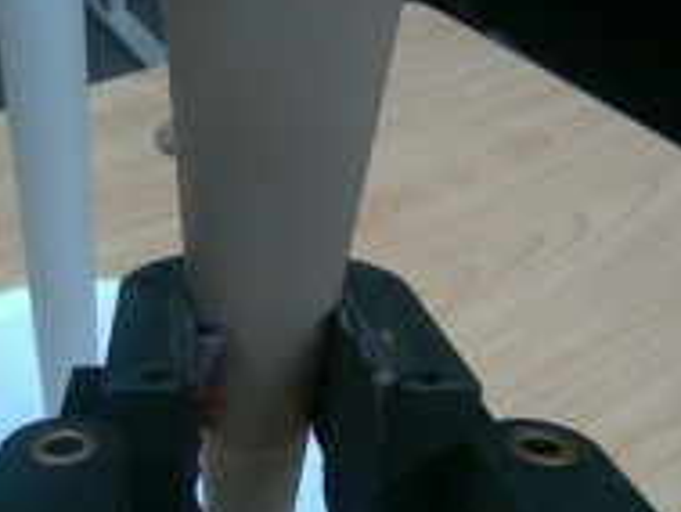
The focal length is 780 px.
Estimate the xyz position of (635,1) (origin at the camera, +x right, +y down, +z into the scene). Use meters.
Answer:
(0.484, -0.427, 1.472)

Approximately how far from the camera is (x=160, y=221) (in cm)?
40.4

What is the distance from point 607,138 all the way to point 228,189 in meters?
0.479

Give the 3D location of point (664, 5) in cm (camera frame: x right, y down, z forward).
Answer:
(51.8, -41.0, 144.1)

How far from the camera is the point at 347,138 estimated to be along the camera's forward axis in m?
0.078

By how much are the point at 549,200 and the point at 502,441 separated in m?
0.402

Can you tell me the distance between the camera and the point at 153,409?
7.4 cm

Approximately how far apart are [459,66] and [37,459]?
0.534 metres

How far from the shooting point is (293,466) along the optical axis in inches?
4.24

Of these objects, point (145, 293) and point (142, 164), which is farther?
point (142, 164)

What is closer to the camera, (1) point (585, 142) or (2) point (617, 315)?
(2) point (617, 315)

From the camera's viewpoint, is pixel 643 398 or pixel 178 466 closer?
pixel 178 466

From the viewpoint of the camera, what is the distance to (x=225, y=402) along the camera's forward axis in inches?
3.76

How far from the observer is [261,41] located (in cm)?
7.0

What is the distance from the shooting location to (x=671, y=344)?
1.289ft

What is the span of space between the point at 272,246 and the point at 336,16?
0.96 inches

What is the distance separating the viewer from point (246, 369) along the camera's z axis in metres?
0.092

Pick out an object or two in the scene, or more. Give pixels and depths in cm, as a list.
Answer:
- pale spoon-like utensil [268, 138]: 7.5 cm
